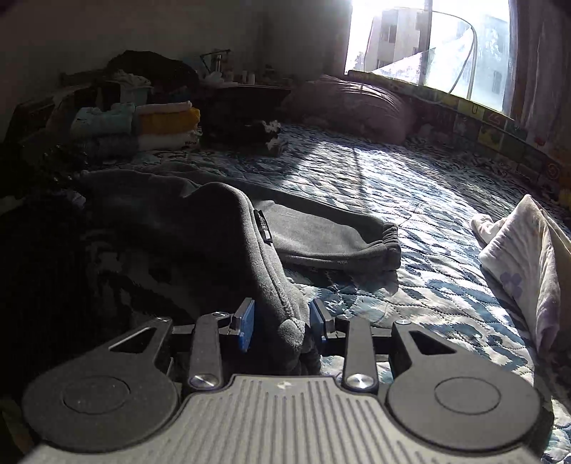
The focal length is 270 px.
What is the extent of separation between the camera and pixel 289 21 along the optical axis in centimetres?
178.0

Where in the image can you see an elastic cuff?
(387,246)

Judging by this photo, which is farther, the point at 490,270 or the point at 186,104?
the point at 186,104

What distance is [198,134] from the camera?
73.7 cm

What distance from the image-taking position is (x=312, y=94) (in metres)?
1.337

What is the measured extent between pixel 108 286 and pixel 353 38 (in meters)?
2.245

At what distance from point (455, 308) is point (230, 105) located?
5.501 ft

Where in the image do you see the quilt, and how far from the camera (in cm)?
(428, 186), 71.2 cm

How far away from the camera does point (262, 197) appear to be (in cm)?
44.0

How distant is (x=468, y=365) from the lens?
53 mm

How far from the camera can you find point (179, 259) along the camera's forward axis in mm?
270

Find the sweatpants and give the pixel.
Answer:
(221, 217)

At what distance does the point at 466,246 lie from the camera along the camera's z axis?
419mm

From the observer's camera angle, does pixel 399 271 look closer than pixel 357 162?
Yes

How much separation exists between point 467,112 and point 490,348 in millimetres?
1700

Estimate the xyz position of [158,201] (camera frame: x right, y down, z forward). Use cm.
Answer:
(-13.5, -4.4, 26.9)

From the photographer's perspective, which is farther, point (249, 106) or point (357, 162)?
point (249, 106)

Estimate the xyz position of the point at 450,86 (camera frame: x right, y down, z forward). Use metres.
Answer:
(1.102, -1.010, 1.264)

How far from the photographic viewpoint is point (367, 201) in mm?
523

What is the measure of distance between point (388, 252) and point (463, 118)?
65.60 inches
